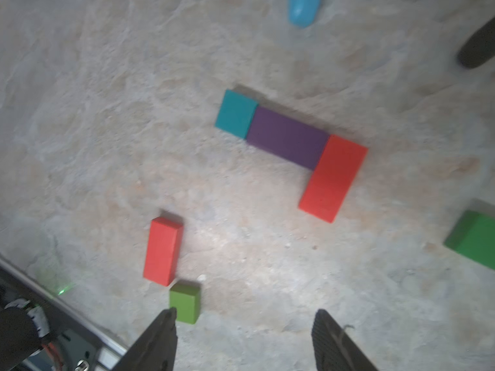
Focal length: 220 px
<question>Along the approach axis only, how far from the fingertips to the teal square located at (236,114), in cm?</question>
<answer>About 12.7 cm</answer>
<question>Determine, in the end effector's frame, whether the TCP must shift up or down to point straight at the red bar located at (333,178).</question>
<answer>Up</answer>
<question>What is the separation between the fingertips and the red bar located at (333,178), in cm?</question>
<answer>About 11.8 cm</answer>
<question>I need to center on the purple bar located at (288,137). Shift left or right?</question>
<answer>Right</answer>
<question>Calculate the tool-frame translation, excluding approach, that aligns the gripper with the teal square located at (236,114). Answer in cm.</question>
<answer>0.8 cm to the left, 6.1 cm up</answer>
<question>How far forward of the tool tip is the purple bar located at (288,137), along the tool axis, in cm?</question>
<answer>About 11.2 cm</answer>
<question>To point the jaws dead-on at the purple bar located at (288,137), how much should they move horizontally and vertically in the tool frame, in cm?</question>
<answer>3.4 cm to the right, 4.7 cm up</answer>
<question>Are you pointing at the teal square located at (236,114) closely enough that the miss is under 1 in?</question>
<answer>Nope</answer>
